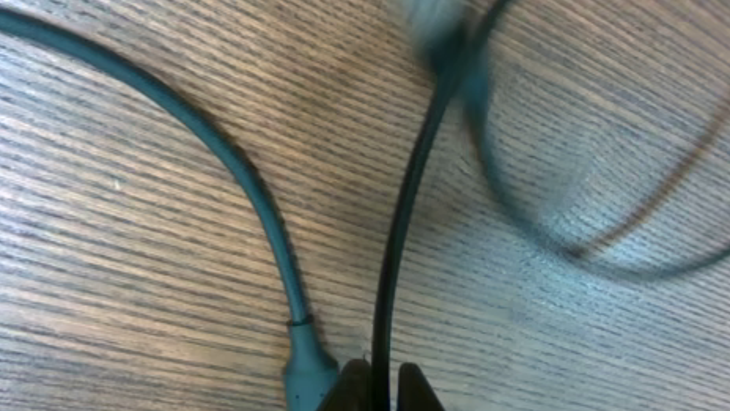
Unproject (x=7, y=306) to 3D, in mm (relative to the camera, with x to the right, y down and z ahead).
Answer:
(-74, 21, 108)

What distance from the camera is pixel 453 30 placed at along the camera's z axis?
0.11 m

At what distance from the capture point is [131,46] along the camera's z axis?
9.9cm

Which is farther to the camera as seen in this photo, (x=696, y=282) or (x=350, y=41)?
(x=696, y=282)

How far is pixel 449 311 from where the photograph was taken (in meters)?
0.14

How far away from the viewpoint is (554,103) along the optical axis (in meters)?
0.12

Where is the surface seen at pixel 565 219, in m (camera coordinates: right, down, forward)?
(0.055, 0.004, 0.138)

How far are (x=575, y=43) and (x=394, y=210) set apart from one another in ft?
0.20

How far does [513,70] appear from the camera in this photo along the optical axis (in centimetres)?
12.0

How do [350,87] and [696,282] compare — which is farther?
[696,282]

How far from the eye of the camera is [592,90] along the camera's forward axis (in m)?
0.13

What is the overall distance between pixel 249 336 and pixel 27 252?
50 millimetres

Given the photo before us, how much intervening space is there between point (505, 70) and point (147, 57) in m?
0.08

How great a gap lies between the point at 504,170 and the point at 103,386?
10.8cm

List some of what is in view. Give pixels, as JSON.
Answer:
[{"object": "grey cord", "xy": [200, 128]}]

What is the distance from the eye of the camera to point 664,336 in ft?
0.54

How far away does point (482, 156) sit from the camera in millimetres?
125

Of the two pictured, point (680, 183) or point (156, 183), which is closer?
point (156, 183)
